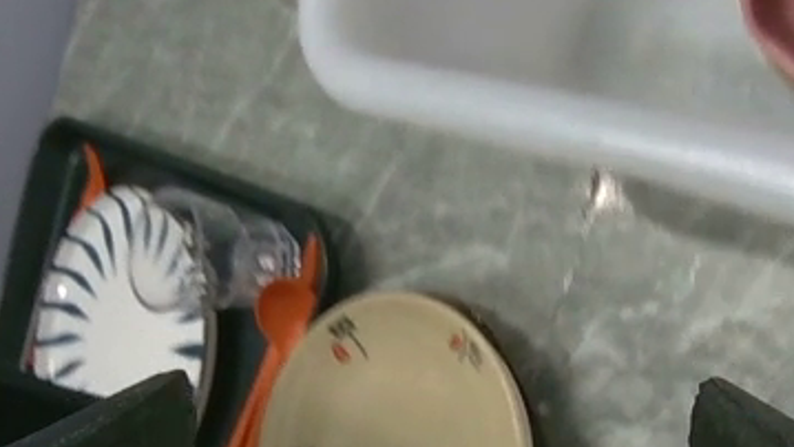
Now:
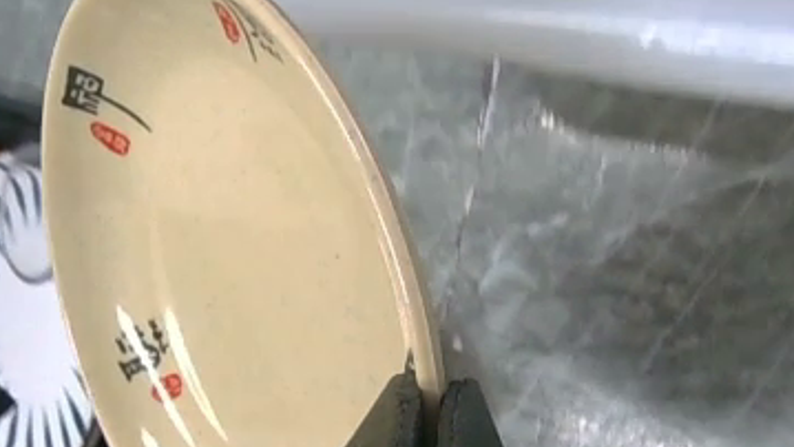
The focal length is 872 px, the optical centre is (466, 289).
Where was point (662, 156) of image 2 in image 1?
[750, 262]
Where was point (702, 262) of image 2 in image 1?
[779, 359]
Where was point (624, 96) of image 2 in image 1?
[721, 206]
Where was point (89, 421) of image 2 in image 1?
hidden
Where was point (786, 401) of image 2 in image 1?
out of view
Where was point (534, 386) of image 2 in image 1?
out of view
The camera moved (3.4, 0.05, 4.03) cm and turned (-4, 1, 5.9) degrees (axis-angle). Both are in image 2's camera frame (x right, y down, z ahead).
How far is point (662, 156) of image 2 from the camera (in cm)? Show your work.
In image 1: (750, 262)
Lens distortion: small
Without the rotation = (750, 262) rotated by (4, -1, -5.9) degrees = (727, 173)
Parallax in x = 727 - 662 = 65 px
Pixels from centre = 727 - 466 = 261 px
Depth = (focal length × move right - pixels from centre × move ahead) / parallax = (872 × 3.4 - 261 × 4.03) / 65 = (2964.8 - 1051.83) / 65 = 1912.97 / 65 = 29.4 cm
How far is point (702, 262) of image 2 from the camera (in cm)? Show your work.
In image 1: (779, 359)
Lens distortion: small
Without the rotation = (779, 359) rotated by (4, -1, -5.9) degrees = (764, 266)
Parallax in x = 764 - 702 = 62 px
Pixels from centre = 764 - 466 = 298 px
Depth = (focal length × move right - pixels from centre × move ahead) / parallax = (872 × 3.4 - 298 × 4.03) / 62 = (2964.8 - 1200.94) / 62 = 1763.86 / 62 = 28.4 cm
